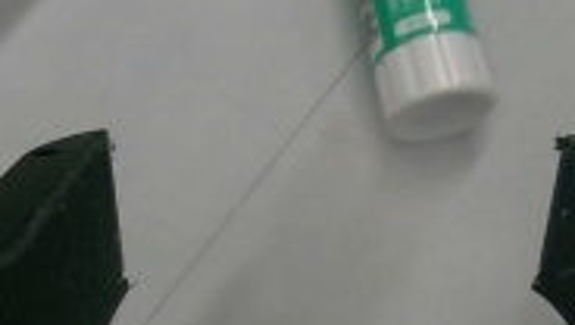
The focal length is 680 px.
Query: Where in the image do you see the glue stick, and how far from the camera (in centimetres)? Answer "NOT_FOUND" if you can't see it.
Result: (414,1), 15.4 cm
